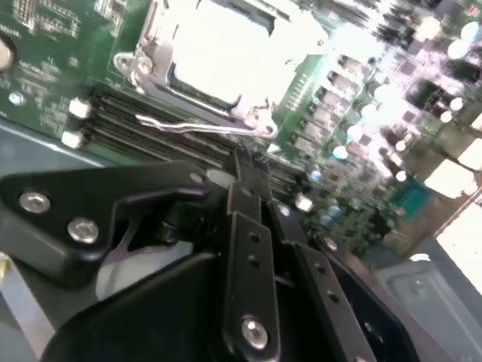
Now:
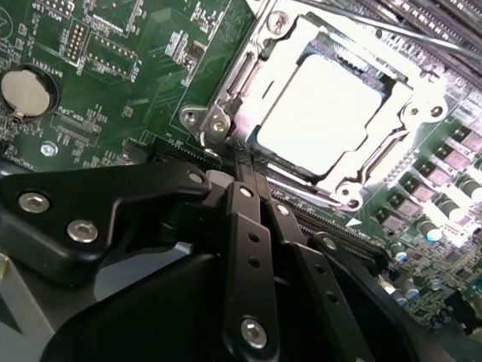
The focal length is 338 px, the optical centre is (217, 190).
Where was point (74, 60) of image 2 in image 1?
[26, 21]
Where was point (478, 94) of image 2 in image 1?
[350, 26]
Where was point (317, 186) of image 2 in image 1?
[232, 114]
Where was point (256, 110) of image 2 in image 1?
[169, 50]
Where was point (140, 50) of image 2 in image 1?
[75, 9]
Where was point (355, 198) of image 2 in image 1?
[268, 125]
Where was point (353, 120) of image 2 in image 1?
[249, 54]
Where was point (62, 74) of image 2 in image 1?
[18, 33]
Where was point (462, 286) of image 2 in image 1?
[380, 204]
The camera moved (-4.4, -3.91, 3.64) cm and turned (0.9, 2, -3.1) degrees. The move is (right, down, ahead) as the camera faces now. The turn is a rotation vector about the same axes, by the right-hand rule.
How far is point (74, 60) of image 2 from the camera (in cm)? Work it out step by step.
Same point in image 1: (26, 21)
Lens distortion: small
Without the rotation = (26, 21) rotated by (-0.9, -2, 3.1) degrees = (21, 14)
Parallax in x = 21 − 74 = -53 px
Pixels from centre = 21 − 217 = -196 px
Depth = (focal length × move right − pixels from centre × move ahead) / parallax = (338 × (-4.4) − (-196) × 3.64) / (-53) = (-1487.2 − (-713.44)) / (-53) = -773.76 / (-53) = 14.6 cm
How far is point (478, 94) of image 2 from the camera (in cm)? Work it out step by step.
Same point in image 1: (350, 26)
Lens distortion: small
Without the rotation = (350, 26) rotated by (-0.9, -2, 3.1) degrees = (344, 42)
Parallax in x = 344 − 478 = -134 px
Pixels from centre = 344 − 217 = 127 px
Depth = (focal length × move right − pixels from centre × move ahead) / parallax = (338 × (-4.4) − 127 × 3.64) / (-134) = (-1487.2 − 462.28) / (-134) = -1949.48 / (-134) = 14.5 cm
